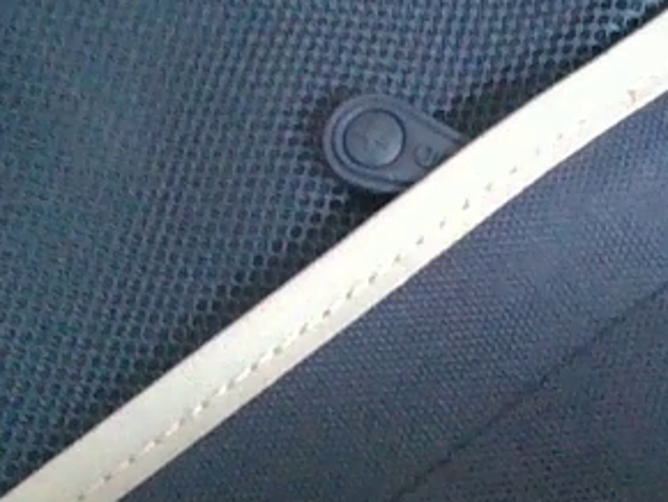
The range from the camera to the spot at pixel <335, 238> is 12.0 centimeters.
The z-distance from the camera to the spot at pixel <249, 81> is 12.6 centimeters.
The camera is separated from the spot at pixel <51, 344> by 11.9 centimeters.
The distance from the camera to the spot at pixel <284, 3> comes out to 12.8 centimeters.
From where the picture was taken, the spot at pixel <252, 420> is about 11.5 centimeters away.
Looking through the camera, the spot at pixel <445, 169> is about 11.8 centimeters away.
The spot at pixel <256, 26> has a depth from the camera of 12.8 centimeters.
